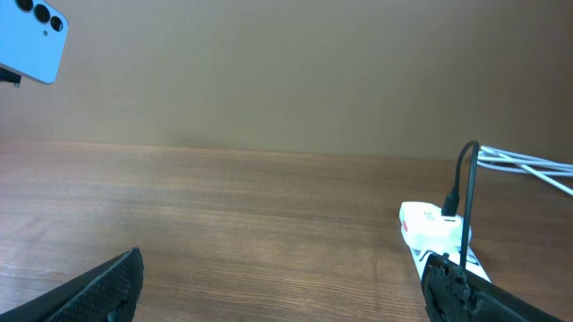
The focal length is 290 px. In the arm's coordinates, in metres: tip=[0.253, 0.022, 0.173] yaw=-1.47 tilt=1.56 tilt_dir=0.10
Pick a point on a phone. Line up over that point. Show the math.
Phone: at (32, 22)
Going straight down, the gripper lands: below the picture
Gap right in the picture ≈ -0.219 m
Gap up in the picture ≈ 0.201 m
Picture right, in the arm's axes = (cos(yaw), sin(yaw)) = (cos(-1.47), sin(-1.47)) = (0.101, -0.995)
Picture up, in the arm's axes = (-sin(yaw), cos(yaw)) = (0.995, 0.101)
Move = gap right · picture right + gap up · picture up = -0.219 · (0.101, -0.995) + 0.201 · (0.995, 0.101) = (0.178, 0.238) m
New position = tip + move = (0.253, 0.022) + (0.178, 0.238) = (0.431, 0.260) m
Distance to move = √(0.178² + 0.238²) = 0.297 m
Already lined up (within 0.02 m)? 0.297 ≥ 0.02, so no
